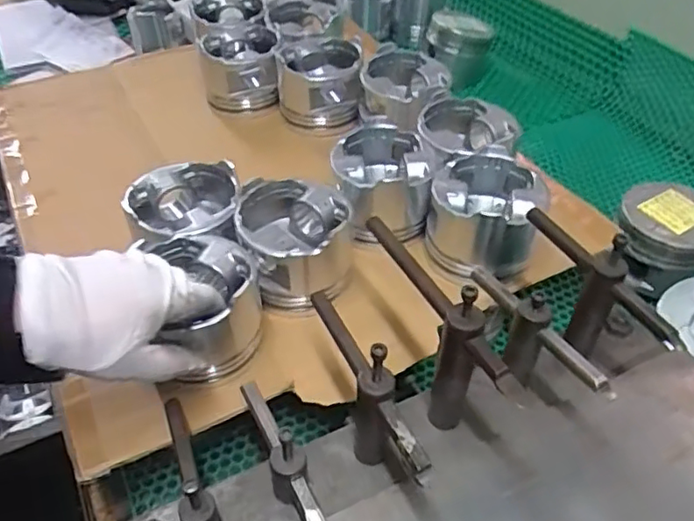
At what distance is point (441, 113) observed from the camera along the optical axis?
679mm

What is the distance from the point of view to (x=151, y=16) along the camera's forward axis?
1.039m

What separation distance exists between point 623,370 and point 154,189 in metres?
0.426

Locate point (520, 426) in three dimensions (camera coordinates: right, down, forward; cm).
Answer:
(12.2, 11.7, 43.9)

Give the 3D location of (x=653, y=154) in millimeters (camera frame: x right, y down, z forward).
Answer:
(469, -162, 964)

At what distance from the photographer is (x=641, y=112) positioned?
3.222 ft

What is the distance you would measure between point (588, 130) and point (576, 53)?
0.472 feet

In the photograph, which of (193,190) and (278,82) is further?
(278,82)

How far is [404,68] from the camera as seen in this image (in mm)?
747

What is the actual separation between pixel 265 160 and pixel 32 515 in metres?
0.526

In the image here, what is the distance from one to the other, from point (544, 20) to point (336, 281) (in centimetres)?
72.8

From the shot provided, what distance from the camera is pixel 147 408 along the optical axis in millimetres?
476

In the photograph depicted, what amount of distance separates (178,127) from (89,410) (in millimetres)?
442

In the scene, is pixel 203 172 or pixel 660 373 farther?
pixel 203 172

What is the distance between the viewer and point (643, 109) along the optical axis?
97.8 centimetres

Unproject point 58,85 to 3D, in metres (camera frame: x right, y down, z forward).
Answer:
(-0.385, -0.233, 0.805)

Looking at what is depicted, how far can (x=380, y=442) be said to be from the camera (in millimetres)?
416

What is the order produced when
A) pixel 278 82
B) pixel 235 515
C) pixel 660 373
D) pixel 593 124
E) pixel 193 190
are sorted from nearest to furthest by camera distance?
pixel 235 515 < pixel 660 373 < pixel 193 190 < pixel 278 82 < pixel 593 124

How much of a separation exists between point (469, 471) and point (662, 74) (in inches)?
31.07

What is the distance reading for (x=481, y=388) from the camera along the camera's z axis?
0.481 meters

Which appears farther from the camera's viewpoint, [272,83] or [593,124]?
[593,124]

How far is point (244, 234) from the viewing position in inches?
20.15

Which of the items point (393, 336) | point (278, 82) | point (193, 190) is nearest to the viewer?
point (393, 336)
